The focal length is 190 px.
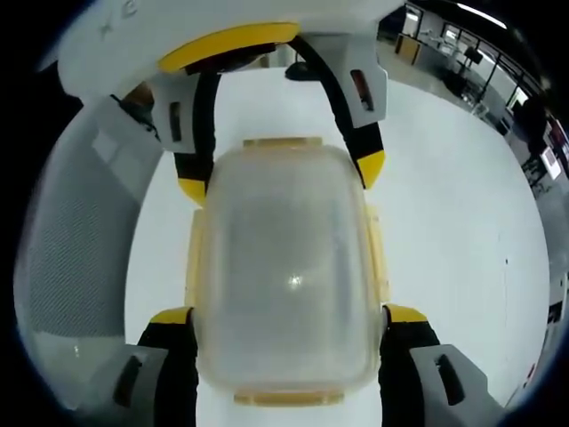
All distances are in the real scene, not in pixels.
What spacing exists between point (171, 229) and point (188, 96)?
0.165m

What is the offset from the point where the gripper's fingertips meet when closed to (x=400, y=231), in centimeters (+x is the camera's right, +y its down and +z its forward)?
(11.4, -4.1, 5.6)

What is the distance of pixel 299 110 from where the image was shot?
10.56 inches

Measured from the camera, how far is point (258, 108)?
0.898ft

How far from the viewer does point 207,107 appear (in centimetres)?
8.2

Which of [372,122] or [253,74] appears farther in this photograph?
[253,74]

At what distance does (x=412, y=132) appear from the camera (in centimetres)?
25.7

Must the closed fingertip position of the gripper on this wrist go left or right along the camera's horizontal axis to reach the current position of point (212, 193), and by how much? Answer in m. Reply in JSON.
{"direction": "left", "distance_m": 0.065}

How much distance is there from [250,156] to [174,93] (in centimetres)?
8.2

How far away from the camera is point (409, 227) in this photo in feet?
0.607

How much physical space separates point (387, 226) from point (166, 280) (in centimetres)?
24.6

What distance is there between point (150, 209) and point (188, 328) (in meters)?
0.195

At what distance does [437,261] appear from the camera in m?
0.167

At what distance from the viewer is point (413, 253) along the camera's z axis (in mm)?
172

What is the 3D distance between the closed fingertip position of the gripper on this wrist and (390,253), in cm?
10.9

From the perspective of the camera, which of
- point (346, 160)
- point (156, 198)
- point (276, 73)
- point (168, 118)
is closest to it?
point (168, 118)

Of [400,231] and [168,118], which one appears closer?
[168,118]

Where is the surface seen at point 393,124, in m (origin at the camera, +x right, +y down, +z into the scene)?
(0.184, -0.164, 0.262)

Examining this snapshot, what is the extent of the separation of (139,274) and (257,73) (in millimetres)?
461

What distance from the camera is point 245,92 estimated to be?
0.989 feet

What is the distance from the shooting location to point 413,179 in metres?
0.213

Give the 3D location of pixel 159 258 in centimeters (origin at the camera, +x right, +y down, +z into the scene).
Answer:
(-14.4, 4.5, 17.4)

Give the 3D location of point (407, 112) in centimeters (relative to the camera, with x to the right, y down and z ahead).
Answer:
(24.8, -22.0, 28.6)

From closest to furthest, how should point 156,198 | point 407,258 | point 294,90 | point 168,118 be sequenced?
point 168,118 → point 407,258 → point 156,198 → point 294,90

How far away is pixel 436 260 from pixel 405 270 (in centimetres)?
5.1

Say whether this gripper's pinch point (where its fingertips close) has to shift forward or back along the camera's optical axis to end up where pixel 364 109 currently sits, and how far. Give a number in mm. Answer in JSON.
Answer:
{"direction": "back", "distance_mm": 50}

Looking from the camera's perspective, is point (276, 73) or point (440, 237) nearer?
point (440, 237)
